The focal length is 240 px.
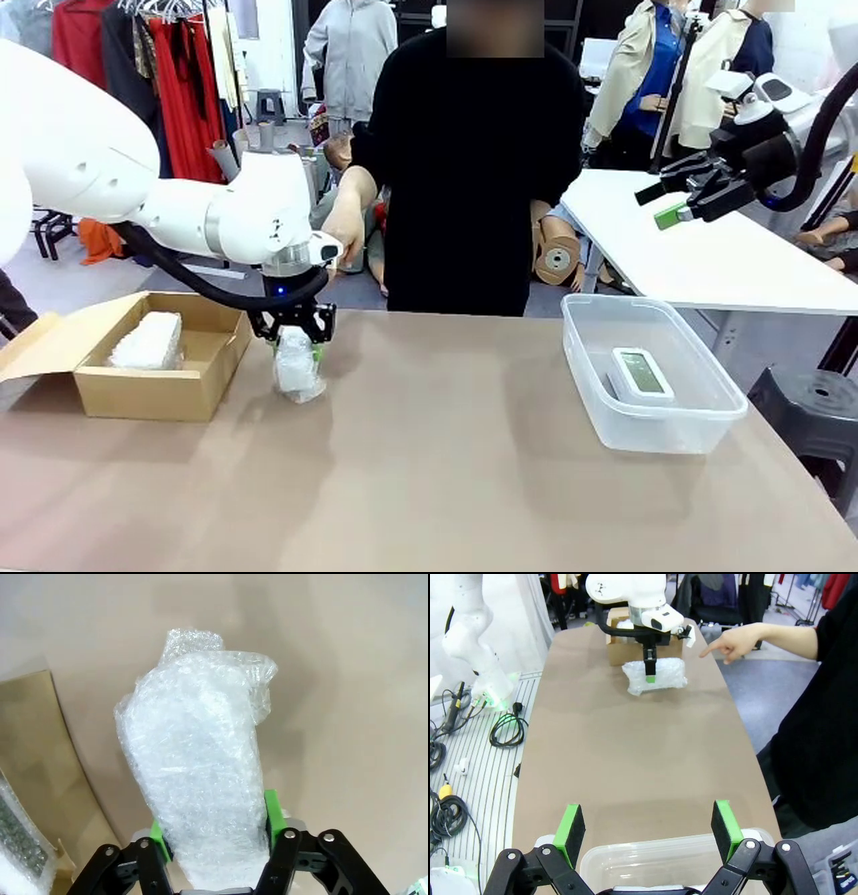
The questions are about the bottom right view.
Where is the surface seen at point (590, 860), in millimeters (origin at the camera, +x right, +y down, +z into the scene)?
(-88, 198, 362)

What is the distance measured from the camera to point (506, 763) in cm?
73.3

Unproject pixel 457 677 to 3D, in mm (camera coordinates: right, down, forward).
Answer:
(-1673, -556, 1684)

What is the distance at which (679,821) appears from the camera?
19.19 inches

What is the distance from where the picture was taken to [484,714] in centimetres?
86.4

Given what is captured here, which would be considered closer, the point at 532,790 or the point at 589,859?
the point at 589,859

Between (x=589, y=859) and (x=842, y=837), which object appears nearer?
(x=589, y=859)

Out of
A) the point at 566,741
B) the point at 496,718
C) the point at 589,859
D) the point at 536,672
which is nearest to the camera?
the point at 589,859

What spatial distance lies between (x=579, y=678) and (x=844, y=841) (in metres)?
1.907

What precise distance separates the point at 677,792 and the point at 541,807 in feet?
1.017

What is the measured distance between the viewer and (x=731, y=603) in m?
2.121

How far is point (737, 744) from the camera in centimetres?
59.1

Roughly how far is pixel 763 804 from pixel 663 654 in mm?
540

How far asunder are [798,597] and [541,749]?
16.283ft

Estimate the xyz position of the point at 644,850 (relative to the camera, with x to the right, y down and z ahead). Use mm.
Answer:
(1, 186, 386)

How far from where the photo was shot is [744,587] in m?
1.884

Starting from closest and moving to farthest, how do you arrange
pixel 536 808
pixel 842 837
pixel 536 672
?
pixel 536 808 < pixel 536 672 < pixel 842 837

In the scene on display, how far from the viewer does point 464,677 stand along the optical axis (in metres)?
1.706

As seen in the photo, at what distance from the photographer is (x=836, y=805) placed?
47.5 cm

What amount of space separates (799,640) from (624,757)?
0.552 metres

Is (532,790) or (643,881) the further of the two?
(532,790)

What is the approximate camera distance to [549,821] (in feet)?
1.614

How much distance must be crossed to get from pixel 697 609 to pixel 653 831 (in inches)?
85.89
